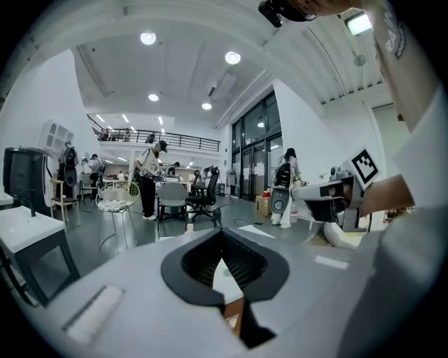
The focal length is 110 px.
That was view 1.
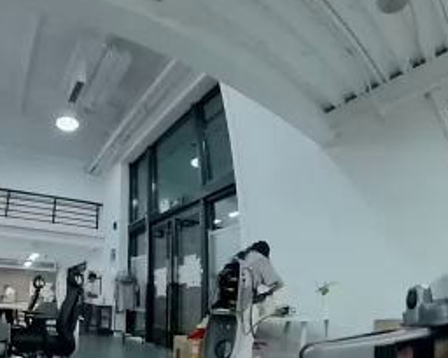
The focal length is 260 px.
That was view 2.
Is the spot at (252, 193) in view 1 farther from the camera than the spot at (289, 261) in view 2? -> Yes
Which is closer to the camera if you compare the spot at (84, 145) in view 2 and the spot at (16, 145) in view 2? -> spot at (16, 145) in view 2
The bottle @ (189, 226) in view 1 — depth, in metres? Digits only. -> 0.47
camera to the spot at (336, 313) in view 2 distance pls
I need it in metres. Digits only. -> 2.35
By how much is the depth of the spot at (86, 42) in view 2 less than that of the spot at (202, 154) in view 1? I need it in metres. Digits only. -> 1.69
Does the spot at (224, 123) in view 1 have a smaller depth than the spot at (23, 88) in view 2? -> No
